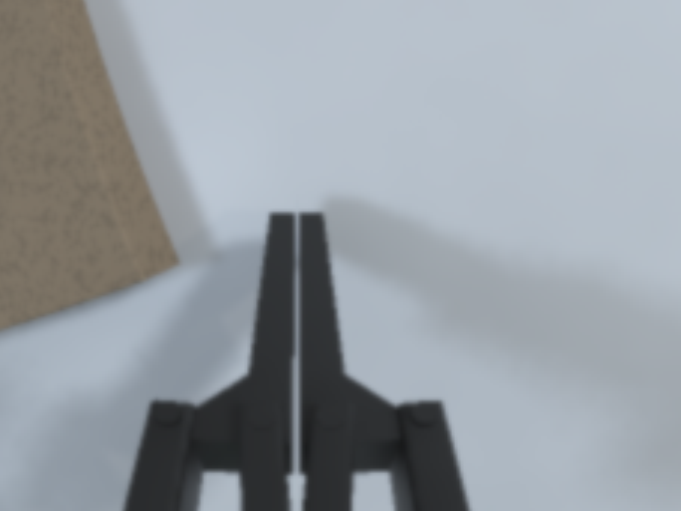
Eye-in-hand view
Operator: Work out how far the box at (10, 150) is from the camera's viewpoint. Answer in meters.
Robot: 0.131 m
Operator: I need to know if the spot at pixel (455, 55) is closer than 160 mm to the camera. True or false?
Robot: true
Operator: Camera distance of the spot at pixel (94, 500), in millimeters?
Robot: 187 mm
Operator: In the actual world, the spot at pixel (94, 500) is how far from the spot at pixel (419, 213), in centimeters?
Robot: 17.6 cm
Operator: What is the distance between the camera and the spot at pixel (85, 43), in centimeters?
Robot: 13.1 cm
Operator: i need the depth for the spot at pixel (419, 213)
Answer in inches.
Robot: 5.1 in
